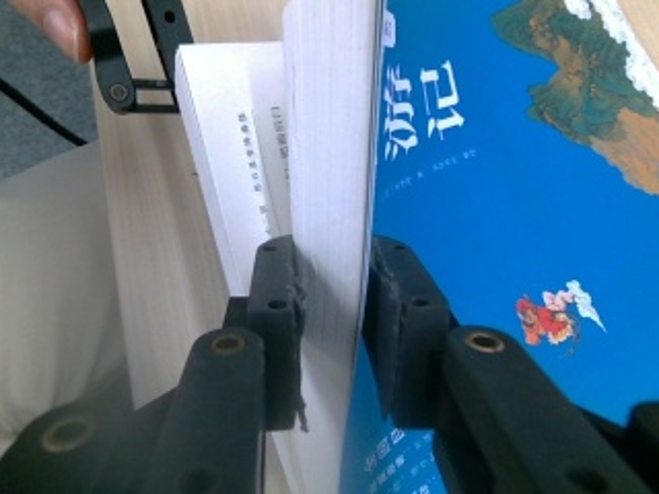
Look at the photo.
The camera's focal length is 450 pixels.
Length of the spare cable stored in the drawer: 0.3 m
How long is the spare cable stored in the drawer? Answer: The spare cable stored in the drawer is 0.3 m long.
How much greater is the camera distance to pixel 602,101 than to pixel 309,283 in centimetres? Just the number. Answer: 16.0
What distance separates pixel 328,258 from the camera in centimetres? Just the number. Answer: 9.4
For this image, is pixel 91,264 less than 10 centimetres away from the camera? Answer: no
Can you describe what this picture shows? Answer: A black gripper is closed around the pages of an open book with a bright blue illustrated cover, above a light wooden surface.
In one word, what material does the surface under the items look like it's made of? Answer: Wood
